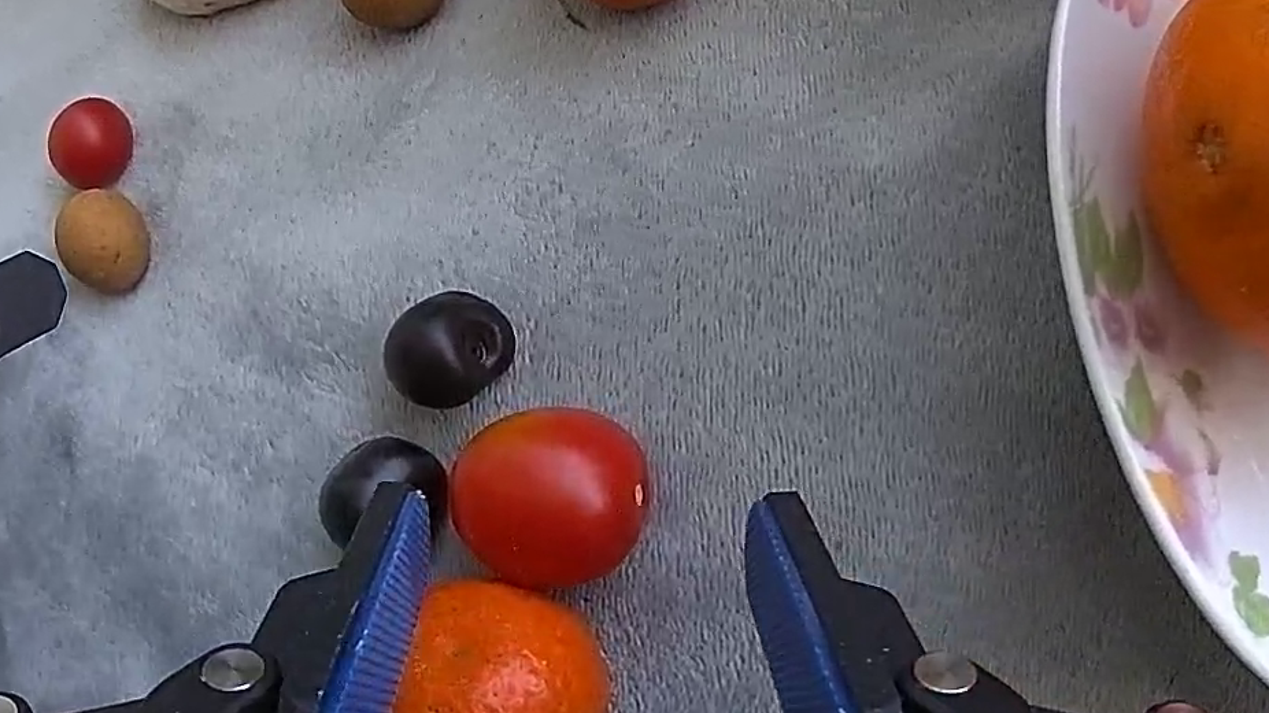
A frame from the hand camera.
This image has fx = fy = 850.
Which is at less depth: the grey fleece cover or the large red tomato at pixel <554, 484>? large red tomato
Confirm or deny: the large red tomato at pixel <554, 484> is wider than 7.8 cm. no
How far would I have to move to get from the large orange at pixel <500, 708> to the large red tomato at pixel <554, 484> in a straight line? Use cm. 3.6
